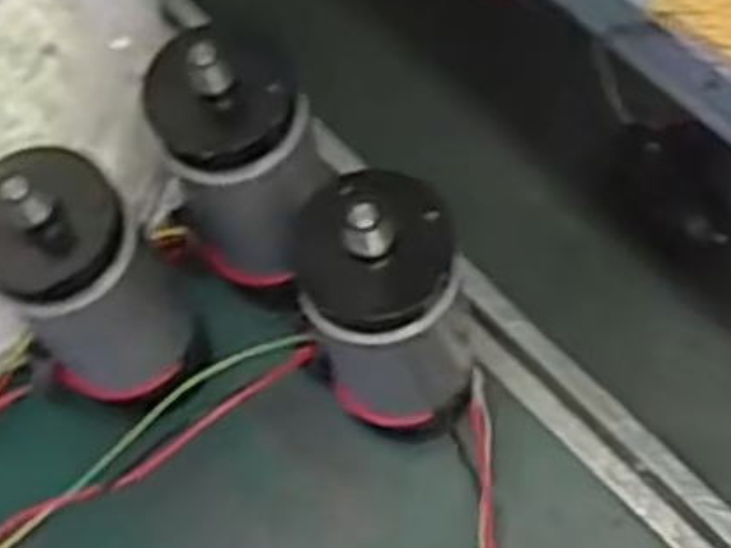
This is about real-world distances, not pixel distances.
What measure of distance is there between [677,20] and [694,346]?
1.366ft

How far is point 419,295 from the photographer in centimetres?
61.0

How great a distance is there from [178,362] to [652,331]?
294 millimetres

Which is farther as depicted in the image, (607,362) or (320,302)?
(607,362)

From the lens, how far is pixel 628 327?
0.80m

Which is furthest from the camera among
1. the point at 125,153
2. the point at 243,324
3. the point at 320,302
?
the point at 243,324

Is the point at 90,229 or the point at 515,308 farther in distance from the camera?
the point at 515,308

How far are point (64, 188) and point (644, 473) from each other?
373mm

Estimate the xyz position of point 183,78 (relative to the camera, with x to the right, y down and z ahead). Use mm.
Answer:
(-91, -99, 646)

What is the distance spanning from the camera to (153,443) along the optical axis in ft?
2.51

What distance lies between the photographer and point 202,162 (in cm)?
65.9

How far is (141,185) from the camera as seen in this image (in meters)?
0.78

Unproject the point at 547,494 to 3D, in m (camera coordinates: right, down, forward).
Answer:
(0.110, 0.133, 0.767)

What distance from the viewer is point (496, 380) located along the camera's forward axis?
779 millimetres

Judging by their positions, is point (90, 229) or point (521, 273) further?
point (521, 273)

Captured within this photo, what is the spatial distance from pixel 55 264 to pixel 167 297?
0.401 feet

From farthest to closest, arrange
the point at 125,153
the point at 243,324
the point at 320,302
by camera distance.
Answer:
the point at 243,324, the point at 125,153, the point at 320,302

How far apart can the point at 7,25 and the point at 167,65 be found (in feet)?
0.81

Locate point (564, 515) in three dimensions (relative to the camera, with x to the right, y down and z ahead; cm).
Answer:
(12.0, 14.5, 76.3)

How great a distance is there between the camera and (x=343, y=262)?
1.986ft

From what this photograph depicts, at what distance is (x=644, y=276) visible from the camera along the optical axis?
0.80 meters

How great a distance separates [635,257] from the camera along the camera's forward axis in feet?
2.62

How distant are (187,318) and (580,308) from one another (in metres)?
0.25
